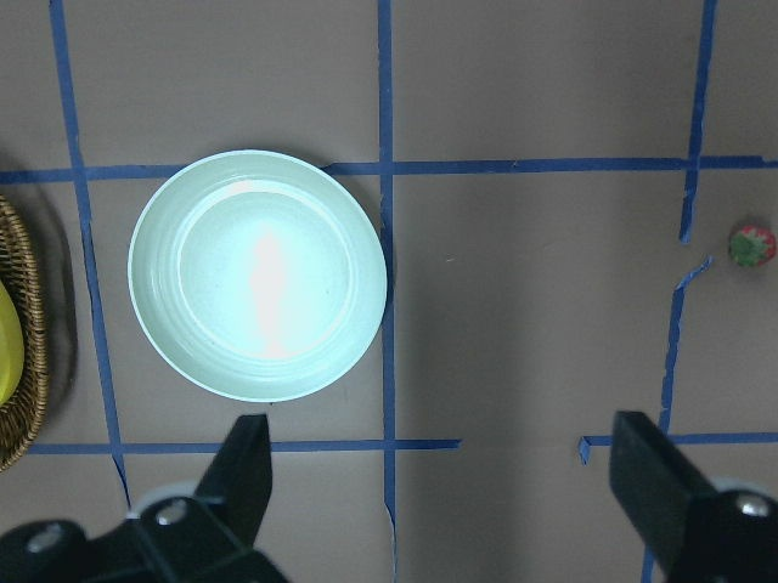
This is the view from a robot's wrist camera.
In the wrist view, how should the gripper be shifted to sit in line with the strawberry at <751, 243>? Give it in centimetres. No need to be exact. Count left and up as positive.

[-25, 2]

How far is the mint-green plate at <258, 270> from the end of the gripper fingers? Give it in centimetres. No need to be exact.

32

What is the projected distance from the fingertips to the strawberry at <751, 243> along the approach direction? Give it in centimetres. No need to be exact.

29

